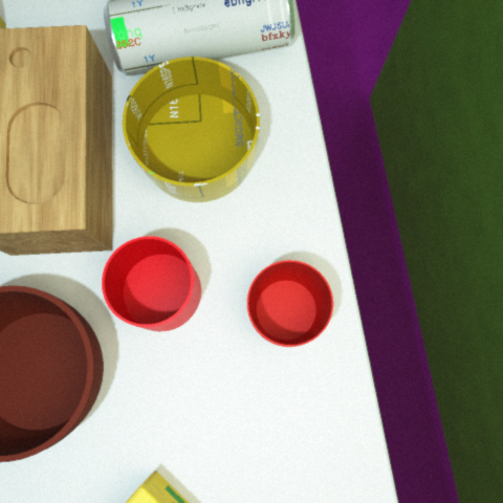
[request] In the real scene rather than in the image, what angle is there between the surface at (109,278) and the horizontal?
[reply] 89 degrees
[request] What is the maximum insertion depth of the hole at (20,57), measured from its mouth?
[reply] 4 millimetres
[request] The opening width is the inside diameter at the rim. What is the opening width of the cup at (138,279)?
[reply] 55 millimetres
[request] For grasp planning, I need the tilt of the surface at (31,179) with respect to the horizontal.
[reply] 0 degrees
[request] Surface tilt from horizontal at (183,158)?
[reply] 0 degrees
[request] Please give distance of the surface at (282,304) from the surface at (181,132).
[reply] 151 millimetres
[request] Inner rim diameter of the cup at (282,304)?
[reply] 53 millimetres
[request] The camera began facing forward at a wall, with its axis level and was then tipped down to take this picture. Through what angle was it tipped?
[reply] 79 degrees
